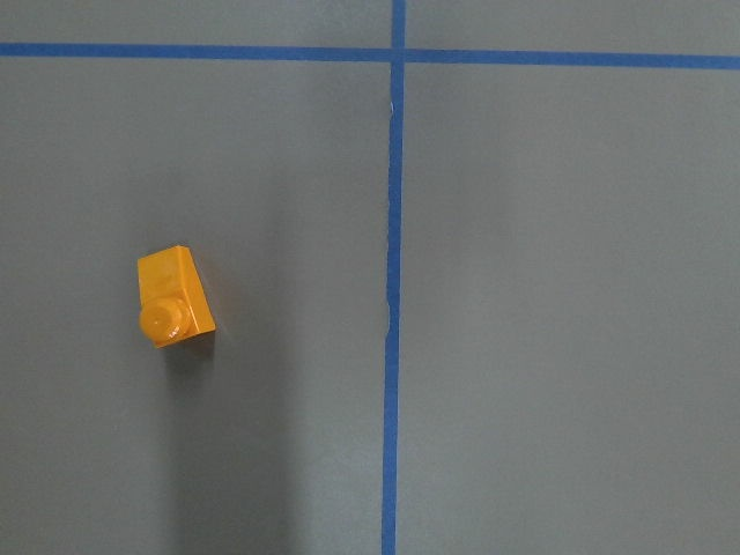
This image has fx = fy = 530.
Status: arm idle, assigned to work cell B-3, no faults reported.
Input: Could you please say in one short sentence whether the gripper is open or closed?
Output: No gripper fingers are visible in the photo, so I can't tell whether it is open or closed.
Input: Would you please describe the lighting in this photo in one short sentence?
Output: The lighting is rather dim, with soft shadows on the surface.
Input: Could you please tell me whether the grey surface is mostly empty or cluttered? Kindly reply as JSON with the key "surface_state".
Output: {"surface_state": "mostly empty"}
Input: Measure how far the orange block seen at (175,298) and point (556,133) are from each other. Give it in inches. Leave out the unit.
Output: 11.6
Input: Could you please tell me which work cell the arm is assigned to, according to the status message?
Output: Work cell B-3
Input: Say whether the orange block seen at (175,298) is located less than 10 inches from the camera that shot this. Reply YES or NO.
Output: NO
